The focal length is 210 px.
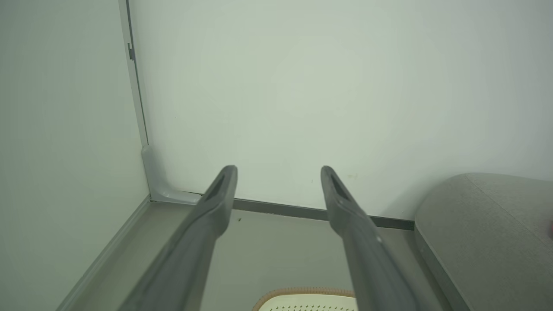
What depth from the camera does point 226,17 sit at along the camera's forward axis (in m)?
0.478

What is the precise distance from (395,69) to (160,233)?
0.814 metres

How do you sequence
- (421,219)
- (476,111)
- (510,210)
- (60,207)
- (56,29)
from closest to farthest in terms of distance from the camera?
(56,29) → (60,207) → (510,210) → (476,111) → (421,219)

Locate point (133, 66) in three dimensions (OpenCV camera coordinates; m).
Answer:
(-0.366, -0.256, 0.517)

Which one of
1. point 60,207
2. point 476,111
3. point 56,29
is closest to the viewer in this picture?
point 56,29

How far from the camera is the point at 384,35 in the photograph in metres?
0.484

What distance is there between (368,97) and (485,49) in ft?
0.964

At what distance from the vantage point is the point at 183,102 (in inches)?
23.08

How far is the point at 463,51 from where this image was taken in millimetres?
488

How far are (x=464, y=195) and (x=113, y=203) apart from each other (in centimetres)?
92.0

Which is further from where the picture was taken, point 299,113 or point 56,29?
point 299,113

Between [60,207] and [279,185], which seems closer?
[60,207]

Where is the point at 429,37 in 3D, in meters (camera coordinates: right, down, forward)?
(0.361, -0.308, 0.480)

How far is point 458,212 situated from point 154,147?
902mm

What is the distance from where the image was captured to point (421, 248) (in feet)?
2.173

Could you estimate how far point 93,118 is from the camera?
16.71 inches

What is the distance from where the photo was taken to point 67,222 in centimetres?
39.5

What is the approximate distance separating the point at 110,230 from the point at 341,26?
2.492ft

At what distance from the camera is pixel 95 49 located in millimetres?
400

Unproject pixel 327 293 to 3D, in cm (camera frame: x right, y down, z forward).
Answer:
(10.6, 26.8, 43.9)

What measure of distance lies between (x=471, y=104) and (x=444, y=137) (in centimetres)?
10.8

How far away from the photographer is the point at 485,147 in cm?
61.3

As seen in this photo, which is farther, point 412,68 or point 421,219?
point 421,219
